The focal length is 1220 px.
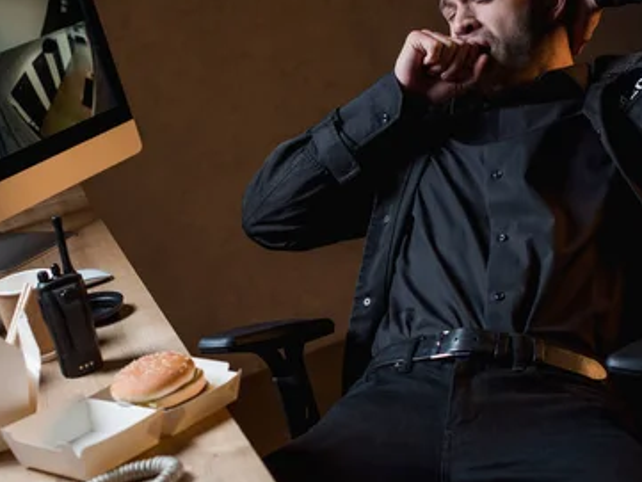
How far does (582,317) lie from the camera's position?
6.61 feet

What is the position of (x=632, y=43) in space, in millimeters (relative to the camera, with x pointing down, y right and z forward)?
(-655, 1033, 4071)

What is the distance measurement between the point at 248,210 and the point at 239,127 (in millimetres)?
1220

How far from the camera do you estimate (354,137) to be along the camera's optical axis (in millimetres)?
2223

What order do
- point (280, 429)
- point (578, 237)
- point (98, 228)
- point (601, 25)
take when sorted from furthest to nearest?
point (601, 25), point (280, 429), point (98, 228), point (578, 237)

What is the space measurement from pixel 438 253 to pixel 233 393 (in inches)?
25.2

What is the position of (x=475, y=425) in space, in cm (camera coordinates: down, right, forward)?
(28, 23, 186)

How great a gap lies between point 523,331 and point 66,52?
3.66 feet

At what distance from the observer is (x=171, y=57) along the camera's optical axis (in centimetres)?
343

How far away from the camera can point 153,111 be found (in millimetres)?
3447

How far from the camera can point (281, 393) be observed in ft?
6.65

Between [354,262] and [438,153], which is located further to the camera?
[354,262]

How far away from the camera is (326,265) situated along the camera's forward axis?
12.4ft

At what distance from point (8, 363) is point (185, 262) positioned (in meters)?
2.01

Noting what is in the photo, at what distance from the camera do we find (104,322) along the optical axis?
6.63 ft

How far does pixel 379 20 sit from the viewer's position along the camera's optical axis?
12.0 ft

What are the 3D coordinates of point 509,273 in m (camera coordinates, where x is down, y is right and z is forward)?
(0.05, 0.31, 2.03)

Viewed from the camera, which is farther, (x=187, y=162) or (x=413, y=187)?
(x=187, y=162)

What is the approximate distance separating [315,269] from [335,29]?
73 centimetres

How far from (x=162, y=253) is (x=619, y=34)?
5.51 ft

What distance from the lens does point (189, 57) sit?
345 cm

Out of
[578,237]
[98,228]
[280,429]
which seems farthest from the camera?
[280,429]

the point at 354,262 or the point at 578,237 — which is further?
the point at 354,262
